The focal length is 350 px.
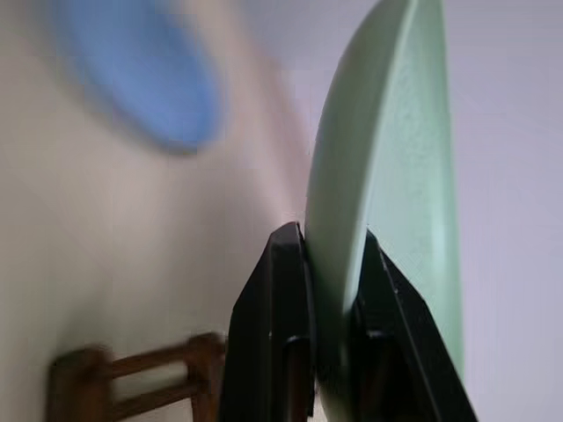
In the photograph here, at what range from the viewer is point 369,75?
0.07 metres

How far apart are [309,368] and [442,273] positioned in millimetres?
191

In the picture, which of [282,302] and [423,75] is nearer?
[282,302]

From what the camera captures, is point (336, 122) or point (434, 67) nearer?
point (336, 122)

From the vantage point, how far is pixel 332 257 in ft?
0.21

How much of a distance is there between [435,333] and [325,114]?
0.05m

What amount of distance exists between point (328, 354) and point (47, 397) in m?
0.17

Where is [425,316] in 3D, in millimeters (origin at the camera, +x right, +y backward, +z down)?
(26, -61, 19)

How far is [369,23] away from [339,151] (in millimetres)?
33

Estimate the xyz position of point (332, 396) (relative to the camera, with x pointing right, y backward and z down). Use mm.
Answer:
(10, -66, 35)

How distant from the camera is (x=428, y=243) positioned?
205mm

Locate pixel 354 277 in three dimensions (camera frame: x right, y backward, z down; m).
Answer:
(0.014, -0.063, 0.012)

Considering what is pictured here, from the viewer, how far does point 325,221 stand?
67 millimetres

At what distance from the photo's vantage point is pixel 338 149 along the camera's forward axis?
6.8 centimetres

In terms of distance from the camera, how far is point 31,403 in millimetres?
158

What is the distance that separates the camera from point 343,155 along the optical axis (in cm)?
6.6

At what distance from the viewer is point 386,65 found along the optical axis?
0.07 metres

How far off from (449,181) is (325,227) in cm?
17.3

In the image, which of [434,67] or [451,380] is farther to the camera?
[434,67]

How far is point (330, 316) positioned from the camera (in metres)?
0.07

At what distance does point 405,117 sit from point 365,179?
0.12 meters
